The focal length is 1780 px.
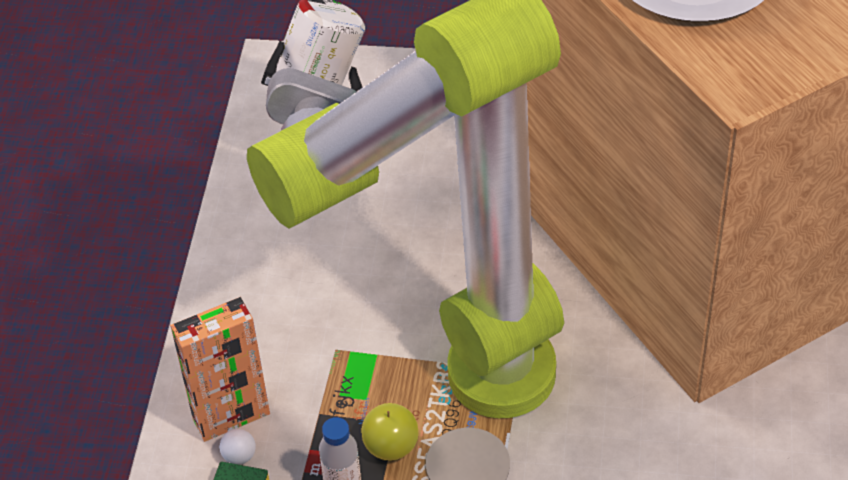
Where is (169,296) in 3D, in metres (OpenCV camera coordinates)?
(-0.498, 0.111, 3.488)

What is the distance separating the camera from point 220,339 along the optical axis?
2041 mm

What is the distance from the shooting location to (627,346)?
2235 mm

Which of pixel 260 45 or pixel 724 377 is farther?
pixel 260 45

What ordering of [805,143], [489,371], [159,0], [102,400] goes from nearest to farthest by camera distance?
[805,143], [489,371], [102,400], [159,0]

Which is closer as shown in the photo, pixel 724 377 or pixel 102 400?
pixel 724 377

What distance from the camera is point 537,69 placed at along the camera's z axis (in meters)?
1.799

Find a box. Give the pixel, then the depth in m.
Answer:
[221, 368], 2.079 m

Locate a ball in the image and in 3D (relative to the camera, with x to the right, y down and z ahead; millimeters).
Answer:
[237,446], at (-221, 245, 2113)

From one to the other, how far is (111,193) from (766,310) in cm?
188.9

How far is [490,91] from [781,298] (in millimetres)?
534

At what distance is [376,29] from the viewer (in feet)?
12.985

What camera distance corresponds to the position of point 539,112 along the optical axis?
2.213m

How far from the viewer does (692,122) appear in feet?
6.156

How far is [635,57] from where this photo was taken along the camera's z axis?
1.927 m

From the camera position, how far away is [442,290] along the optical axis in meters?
2.305

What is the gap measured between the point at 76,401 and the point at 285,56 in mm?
1309

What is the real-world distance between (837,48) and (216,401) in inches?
32.44

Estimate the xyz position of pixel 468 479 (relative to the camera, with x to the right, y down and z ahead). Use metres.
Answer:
(0.053, 0.284, 2.112)
